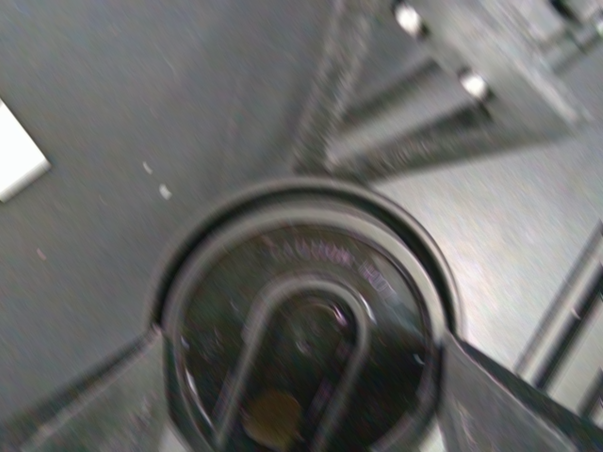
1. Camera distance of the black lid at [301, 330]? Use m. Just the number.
0.091
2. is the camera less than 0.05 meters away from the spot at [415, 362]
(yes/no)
No.
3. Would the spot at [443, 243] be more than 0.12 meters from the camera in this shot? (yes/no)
Yes.
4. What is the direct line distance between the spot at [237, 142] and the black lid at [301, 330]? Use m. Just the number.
0.148
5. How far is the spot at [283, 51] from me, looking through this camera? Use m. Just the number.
0.215
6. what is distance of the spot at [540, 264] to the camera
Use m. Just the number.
0.210
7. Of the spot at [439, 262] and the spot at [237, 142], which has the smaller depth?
spot at [439, 262]
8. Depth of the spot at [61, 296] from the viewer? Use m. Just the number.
0.210
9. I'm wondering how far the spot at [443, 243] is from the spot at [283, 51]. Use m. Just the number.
0.145
